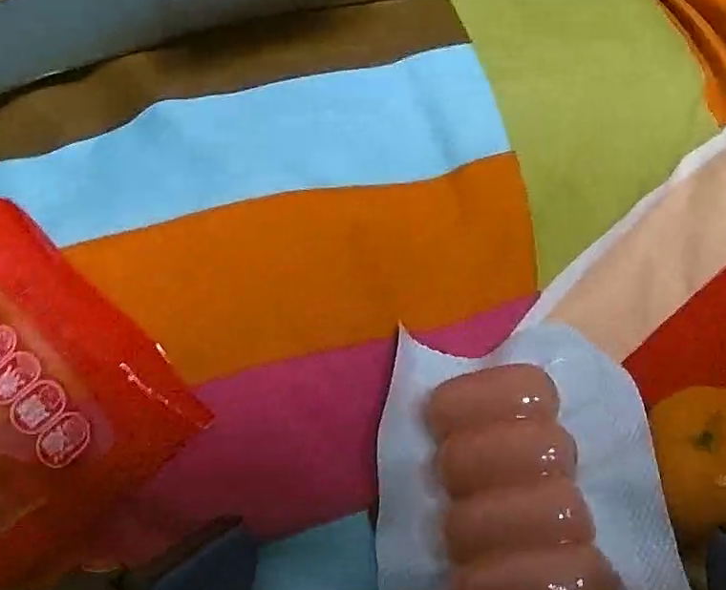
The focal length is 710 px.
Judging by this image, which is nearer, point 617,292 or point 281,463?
point 281,463

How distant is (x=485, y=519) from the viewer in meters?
0.14

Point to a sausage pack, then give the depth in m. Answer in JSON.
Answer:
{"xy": [523, 522], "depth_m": 0.136}

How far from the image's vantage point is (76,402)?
0.468 ft

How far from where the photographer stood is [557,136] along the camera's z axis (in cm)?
19.8

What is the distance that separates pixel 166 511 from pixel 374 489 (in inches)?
1.84

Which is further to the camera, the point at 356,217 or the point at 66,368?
the point at 356,217

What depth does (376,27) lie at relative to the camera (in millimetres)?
209

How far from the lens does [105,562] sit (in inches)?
5.44

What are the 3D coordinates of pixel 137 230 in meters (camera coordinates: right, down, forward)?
(-0.056, -0.016, 0.171)

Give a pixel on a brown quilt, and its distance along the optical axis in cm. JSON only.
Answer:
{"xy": [322, 236], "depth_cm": 17.8}

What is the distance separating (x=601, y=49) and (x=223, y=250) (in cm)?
13.5

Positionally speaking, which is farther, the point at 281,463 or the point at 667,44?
the point at 667,44

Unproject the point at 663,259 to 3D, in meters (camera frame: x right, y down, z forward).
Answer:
(0.087, -0.012, 0.195)

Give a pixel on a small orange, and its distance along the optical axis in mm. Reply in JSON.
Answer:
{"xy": [723, 465], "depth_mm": 136}

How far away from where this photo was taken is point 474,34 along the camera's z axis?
20.8 centimetres

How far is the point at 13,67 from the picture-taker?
18.9 centimetres

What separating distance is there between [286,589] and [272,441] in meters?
0.03

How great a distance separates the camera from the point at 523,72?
0.20 metres

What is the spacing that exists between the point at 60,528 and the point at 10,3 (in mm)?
136
